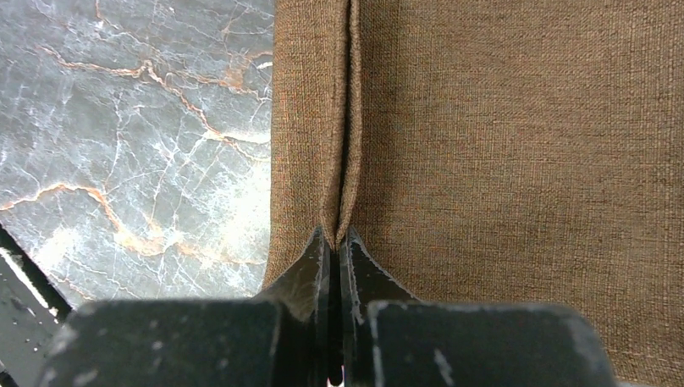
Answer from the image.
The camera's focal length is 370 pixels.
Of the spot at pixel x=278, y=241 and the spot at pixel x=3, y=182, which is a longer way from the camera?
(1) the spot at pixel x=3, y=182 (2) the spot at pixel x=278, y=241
1
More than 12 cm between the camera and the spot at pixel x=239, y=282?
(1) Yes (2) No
1
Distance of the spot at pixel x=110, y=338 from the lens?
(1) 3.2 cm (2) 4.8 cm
1
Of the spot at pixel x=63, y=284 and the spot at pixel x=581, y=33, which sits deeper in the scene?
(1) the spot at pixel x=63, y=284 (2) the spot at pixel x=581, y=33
1
